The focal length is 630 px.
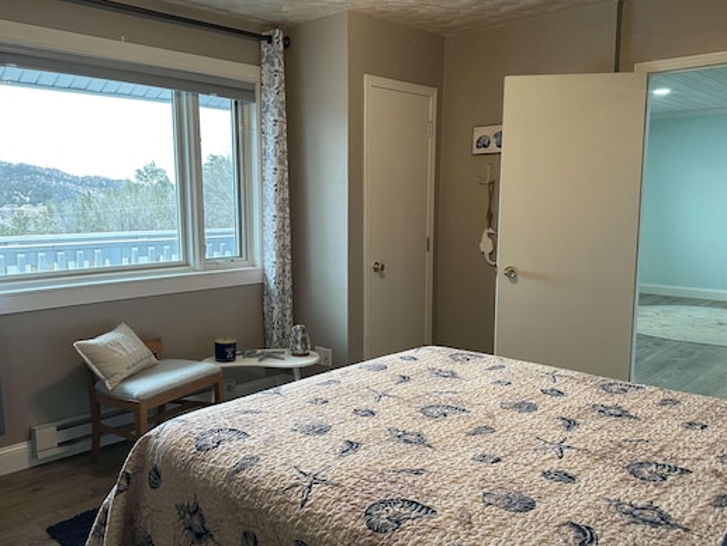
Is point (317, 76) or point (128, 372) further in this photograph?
point (317, 76)

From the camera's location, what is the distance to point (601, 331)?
368 cm

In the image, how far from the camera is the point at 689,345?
5803mm

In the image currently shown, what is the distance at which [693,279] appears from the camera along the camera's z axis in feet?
27.8

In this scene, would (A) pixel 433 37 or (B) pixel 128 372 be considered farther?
(A) pixel 433 37

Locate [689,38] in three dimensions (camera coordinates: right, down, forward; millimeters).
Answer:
(1745, -1254, 3462)

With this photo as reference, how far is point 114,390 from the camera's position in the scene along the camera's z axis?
300cm

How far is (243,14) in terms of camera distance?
12.3 feet

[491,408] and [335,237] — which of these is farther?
[335,237]

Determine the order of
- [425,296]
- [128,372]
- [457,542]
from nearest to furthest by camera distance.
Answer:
1. [457,542]
2. [128,372]
3. [425,296]

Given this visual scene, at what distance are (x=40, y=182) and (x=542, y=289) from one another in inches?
113

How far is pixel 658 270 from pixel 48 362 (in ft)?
26.2

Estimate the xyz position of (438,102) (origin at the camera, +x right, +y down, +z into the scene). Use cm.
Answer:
(52, -119, 443)

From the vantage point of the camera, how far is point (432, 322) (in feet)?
15.1

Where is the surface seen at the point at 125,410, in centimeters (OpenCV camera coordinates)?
(-122, 70, 315)

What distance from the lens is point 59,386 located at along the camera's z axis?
3.21 m

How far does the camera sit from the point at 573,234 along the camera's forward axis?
12.1 feet

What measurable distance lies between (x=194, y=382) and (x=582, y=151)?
8.19 feet

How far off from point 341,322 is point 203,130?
1467 mm

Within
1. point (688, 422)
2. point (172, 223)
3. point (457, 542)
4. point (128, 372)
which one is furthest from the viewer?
point (172, 223)

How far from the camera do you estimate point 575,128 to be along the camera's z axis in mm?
3640

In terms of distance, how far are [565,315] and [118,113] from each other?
112 inches

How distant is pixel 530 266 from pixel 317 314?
137 centimetres
